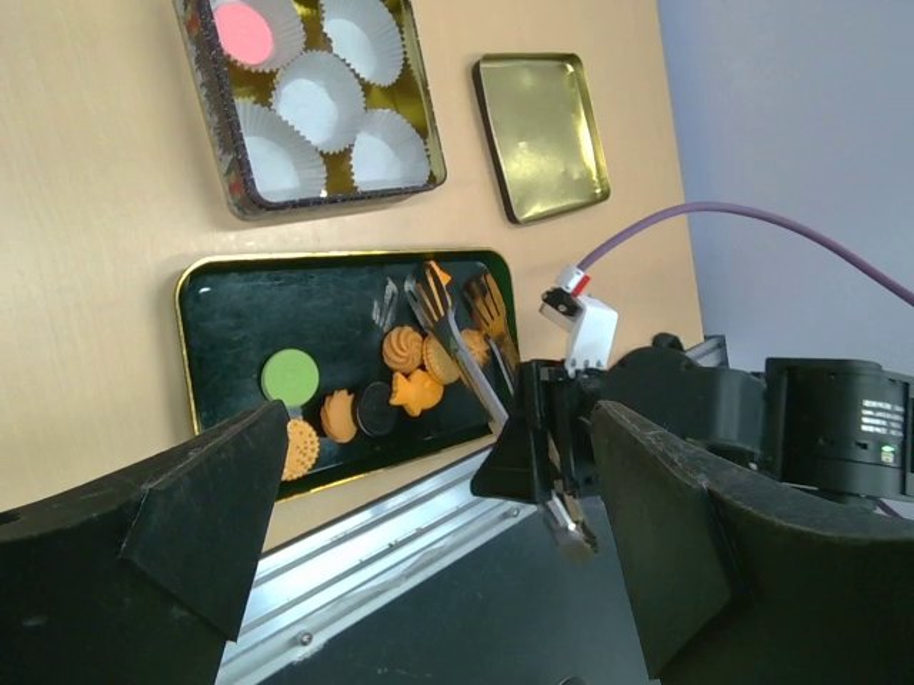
Suppose someone nudged the orange cookie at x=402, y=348 closer to the gripper. In the camera's view, would it shift left or right?
Answer:
right
Should someone push the orange cookie leftward, as the camera sees it, to bring it within the gripper's reach?
Answer:
no
